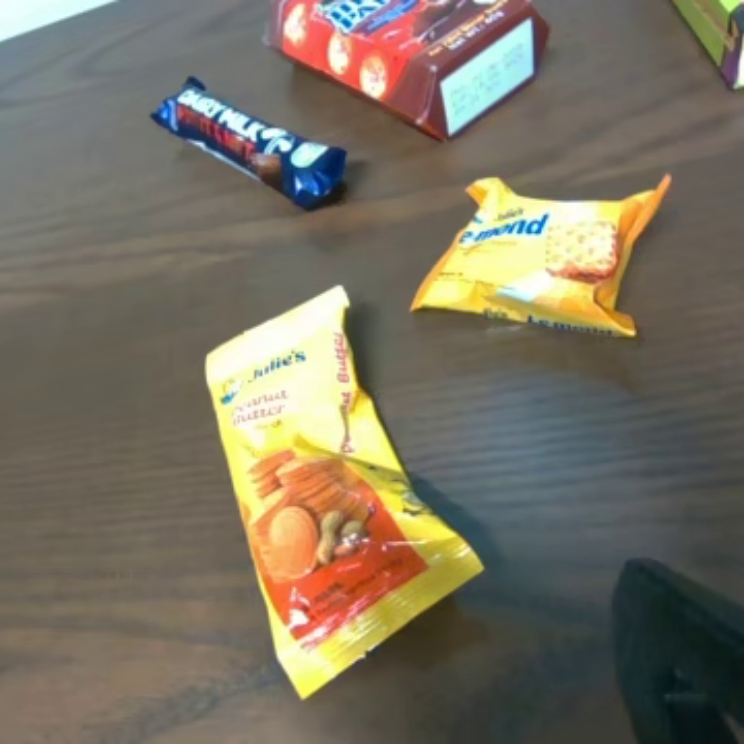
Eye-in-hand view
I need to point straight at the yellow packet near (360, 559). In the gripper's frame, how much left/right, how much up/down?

Right 1.0 inches; down 2.3 inches

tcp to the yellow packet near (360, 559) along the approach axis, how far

3.2 inches

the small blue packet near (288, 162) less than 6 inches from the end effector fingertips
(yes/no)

No

